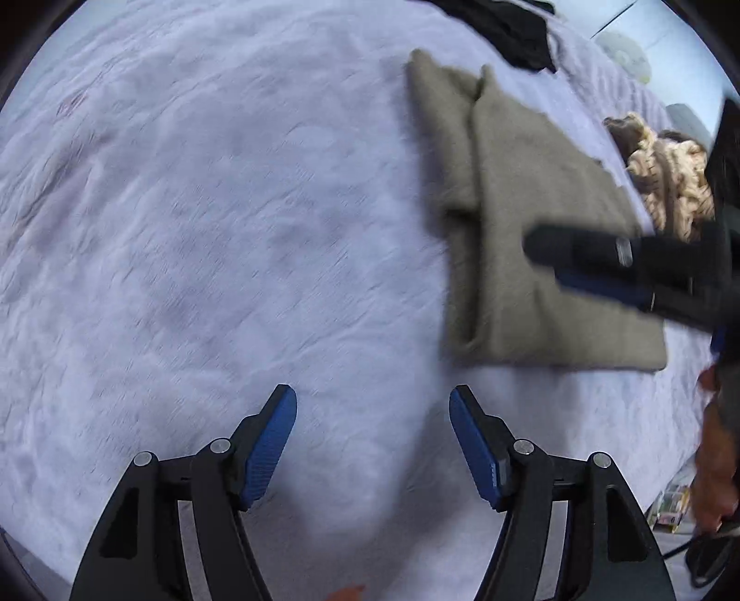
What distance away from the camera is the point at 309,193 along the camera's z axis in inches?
5.12

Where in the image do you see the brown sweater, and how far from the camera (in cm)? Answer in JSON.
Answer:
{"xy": [508, 185], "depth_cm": 16.9}

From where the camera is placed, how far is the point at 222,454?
66 millimetres

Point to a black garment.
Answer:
(503, 23)

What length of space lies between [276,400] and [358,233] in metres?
0.09

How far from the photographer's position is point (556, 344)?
0.16m

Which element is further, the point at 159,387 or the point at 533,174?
the point at 533,174

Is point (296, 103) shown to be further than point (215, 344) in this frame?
Yes

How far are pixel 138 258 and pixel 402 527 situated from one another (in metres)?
0.18

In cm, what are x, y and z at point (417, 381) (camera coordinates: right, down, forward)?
(2.2, 3.3, 13.1)

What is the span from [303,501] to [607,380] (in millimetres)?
261

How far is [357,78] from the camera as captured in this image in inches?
6.07

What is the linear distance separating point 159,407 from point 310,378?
6.9 centimetres

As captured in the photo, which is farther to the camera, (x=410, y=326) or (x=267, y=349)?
(x=410, y=326)

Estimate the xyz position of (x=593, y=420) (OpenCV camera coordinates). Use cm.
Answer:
(18.6, 9.1, 17.1)

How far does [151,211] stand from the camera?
0.10 meters

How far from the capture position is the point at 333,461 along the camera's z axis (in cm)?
11.1

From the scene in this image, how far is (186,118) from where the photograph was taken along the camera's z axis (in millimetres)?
111

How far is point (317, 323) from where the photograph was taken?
0.396 feet

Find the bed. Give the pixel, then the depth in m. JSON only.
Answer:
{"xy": [208, 230], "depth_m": 0.110}
